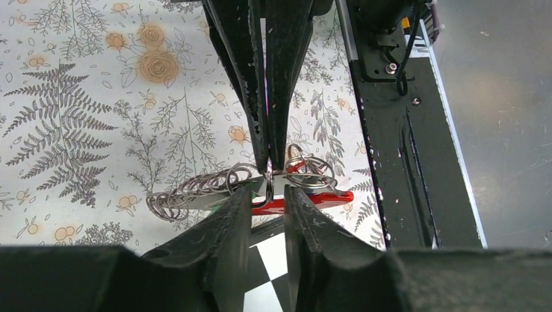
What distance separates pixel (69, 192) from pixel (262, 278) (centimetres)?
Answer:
20.0 cm.
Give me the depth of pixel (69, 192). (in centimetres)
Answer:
30.1 cm.
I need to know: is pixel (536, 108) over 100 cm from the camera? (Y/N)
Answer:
N.
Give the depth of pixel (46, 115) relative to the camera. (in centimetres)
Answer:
31.5 cm.
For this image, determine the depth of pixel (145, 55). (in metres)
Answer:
0.357 m.
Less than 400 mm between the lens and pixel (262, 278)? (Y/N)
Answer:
Y.
